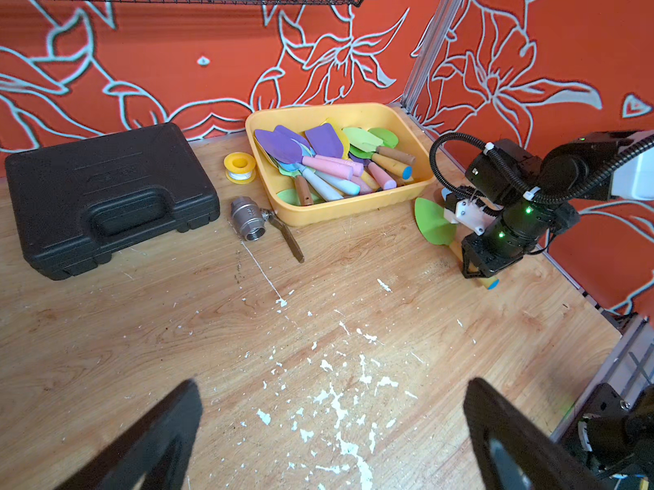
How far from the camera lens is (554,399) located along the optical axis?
428 mm

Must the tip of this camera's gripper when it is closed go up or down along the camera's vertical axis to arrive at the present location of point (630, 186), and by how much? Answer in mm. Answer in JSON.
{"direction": "up", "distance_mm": 103}

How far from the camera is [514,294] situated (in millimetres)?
519

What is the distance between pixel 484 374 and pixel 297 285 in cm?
31.8

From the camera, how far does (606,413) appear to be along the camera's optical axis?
42.2cm

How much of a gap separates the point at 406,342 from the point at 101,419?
0.40 m

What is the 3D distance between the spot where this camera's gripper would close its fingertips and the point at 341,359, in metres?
0.32

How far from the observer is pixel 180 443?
9.0 cm

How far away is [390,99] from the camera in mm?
813

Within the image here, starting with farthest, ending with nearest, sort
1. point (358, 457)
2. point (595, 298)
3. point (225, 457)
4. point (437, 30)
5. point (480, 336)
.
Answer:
point (437, 30) → point (595, 298) → point (480, 336) → point (358, 457) → point (225, 457)

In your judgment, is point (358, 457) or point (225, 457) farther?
point (358, 457)

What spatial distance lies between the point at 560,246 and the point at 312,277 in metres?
0.60

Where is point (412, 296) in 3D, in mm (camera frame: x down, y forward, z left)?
(82, 475, -149)

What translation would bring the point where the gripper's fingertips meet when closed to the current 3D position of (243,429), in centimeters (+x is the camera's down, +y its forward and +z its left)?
(15.9, 24.1, 10.1)

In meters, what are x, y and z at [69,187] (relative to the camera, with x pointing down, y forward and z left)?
(-0.075, 0.383, 0.355)

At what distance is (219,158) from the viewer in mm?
553

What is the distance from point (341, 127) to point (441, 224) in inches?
12.12

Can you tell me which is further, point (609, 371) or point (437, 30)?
point (437, 30)

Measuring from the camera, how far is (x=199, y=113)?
55.4cm

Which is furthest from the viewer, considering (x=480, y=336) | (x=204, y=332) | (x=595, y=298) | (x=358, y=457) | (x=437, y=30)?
(x=437, y=30)

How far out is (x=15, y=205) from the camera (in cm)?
36.0

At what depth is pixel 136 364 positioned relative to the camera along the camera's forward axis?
1.147 ft

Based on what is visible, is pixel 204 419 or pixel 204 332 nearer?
pixel 204 419

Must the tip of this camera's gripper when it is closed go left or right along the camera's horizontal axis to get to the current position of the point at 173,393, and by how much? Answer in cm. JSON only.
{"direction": "left", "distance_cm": 5.0}

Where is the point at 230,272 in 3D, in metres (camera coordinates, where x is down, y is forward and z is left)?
(0.040, 0.435, 0.150)

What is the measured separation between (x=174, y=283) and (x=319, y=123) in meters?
0.42

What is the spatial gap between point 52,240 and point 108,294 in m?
0.09
